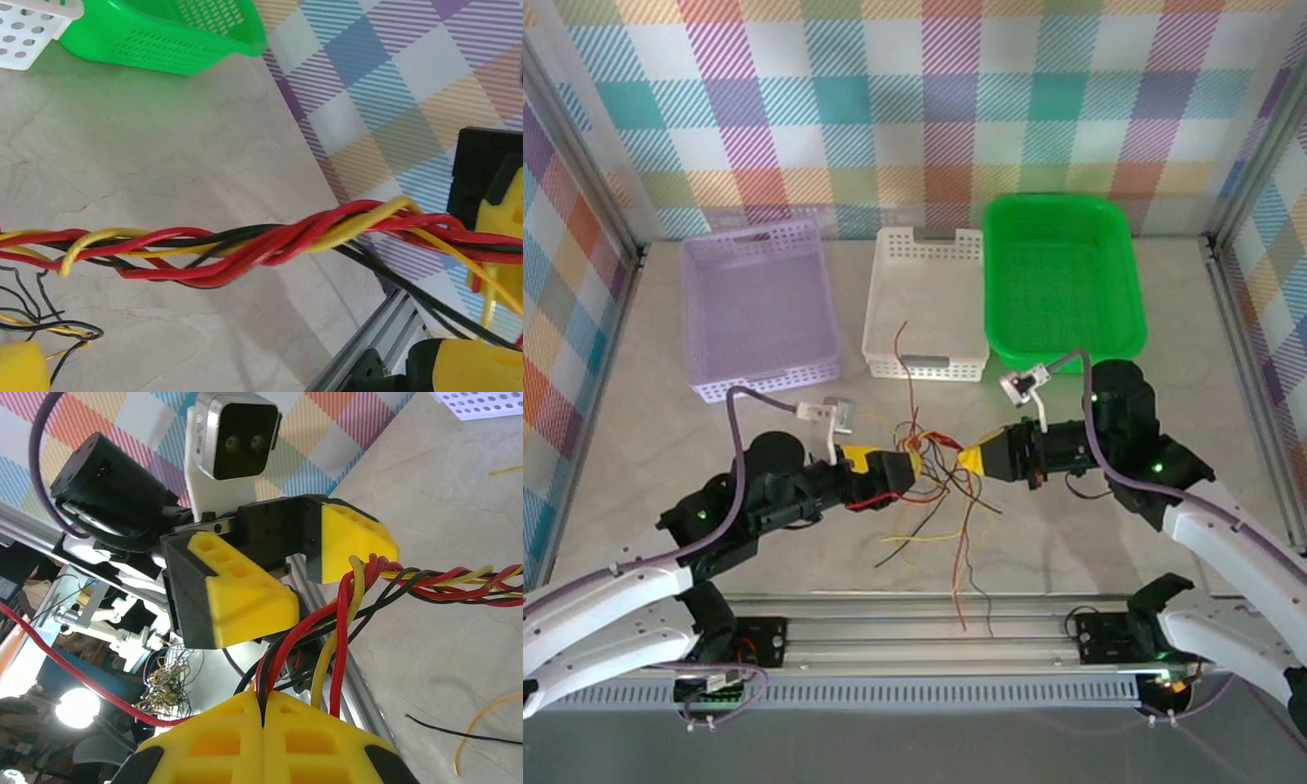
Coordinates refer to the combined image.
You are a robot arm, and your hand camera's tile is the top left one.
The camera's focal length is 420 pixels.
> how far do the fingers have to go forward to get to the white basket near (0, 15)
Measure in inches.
Moving straight along its axis, the tool tip reaches the level of the white basket near (0, 15) after 9.0 inches.
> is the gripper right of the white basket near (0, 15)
yep
